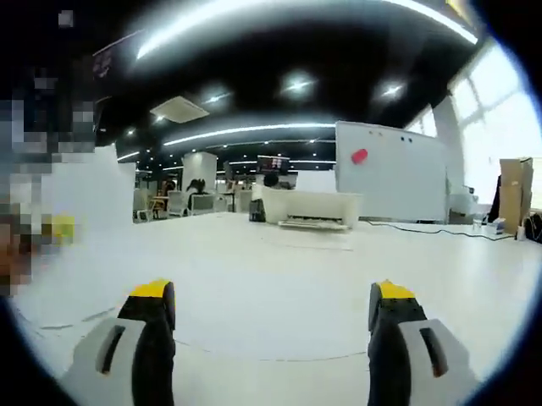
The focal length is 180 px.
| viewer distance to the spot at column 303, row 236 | 0.55 meters |
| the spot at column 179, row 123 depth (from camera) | 3.55 meters |
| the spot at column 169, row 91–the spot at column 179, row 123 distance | 1.31 meters |
